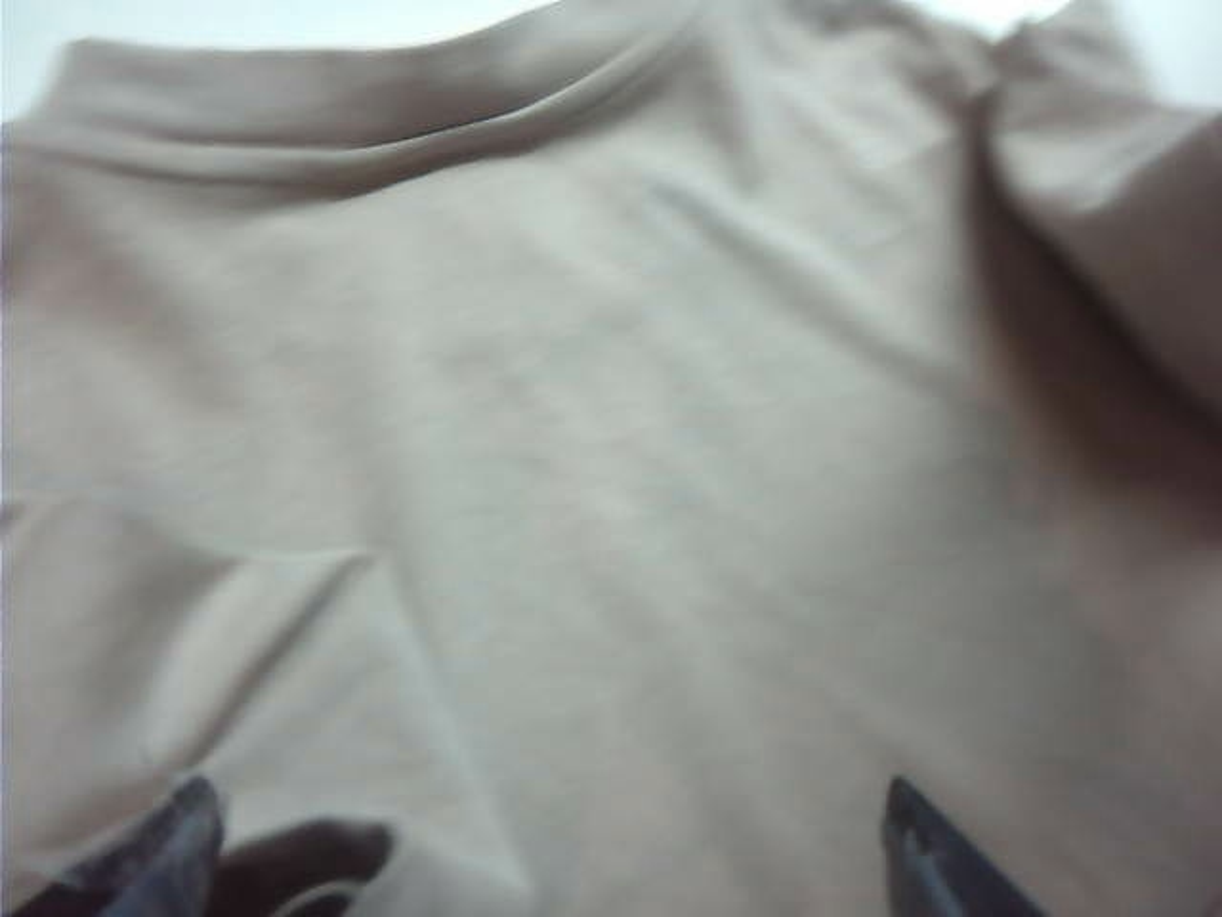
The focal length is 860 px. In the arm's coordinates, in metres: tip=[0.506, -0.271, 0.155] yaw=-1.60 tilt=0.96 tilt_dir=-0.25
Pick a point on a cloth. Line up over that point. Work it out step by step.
Cloth: at (587, 438)
Where the gripper would land: (438, 824)
Gap right in the picture ≈ 0.025 m
Gap up in the picture ≈ 0.088 m
Picture right, in the arm's axes = (cos(yaw), sin(yaw)) = (cos(-1.60), sin(-1.60)) = (-0.029, -1.000)
Picture up, in the arm's axes = (-sin(yaw), cos(yaw)) = (1.000, -0.029)
Move = gap right × picture right + gap up × picture up = 0.025 × (-0.029, -1.000) + 0.088 × (1.000, -0.029) = (0.087, -0.028) m
Goal = tip + move = (0.506, -0.271) + (0.087, -0.028) = (0.593, -0.299) m
Distance to move = √(0.087² + (-0.028)²) = 0.091 m
Lined up before moving (within 0.02 m)? 0.091 ≥ 0.02, so no
